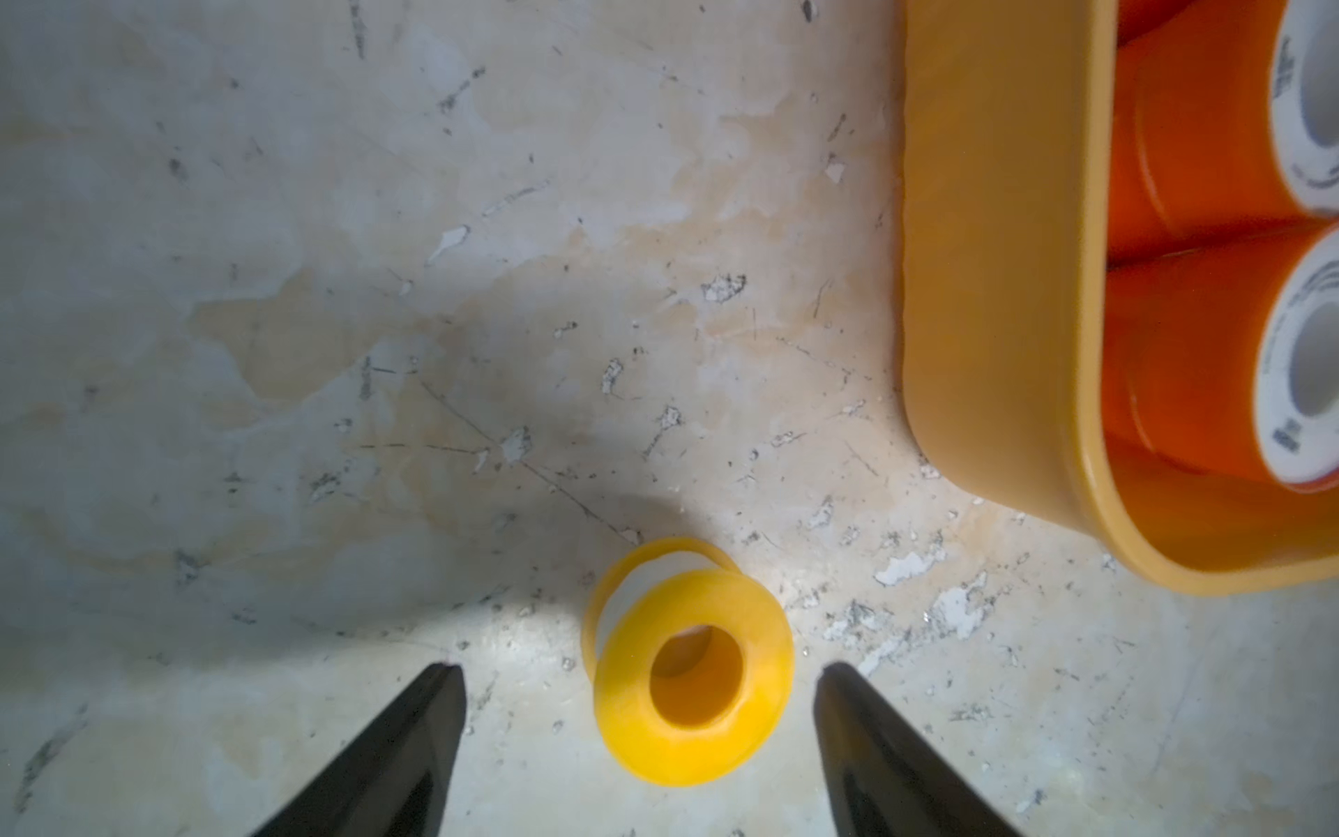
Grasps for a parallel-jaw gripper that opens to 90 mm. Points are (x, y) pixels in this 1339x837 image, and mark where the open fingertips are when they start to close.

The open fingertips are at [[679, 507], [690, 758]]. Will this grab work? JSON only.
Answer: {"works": true}

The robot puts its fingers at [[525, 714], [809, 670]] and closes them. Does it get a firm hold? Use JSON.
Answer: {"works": true}

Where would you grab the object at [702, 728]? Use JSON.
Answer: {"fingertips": [[561, 717], [780, 560]]}

